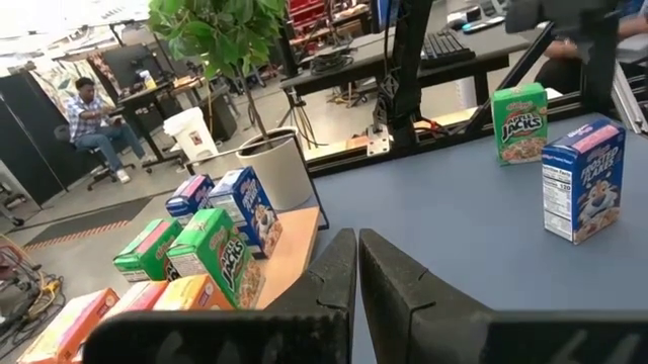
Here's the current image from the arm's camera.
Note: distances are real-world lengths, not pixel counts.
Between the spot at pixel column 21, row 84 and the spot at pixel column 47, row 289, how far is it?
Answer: Close to 3013 mm.
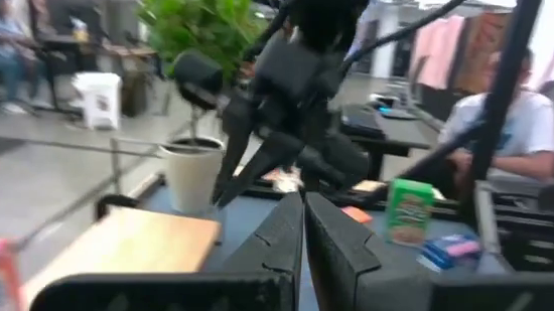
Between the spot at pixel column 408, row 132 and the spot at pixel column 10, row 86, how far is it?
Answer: Close to 4421 mm.
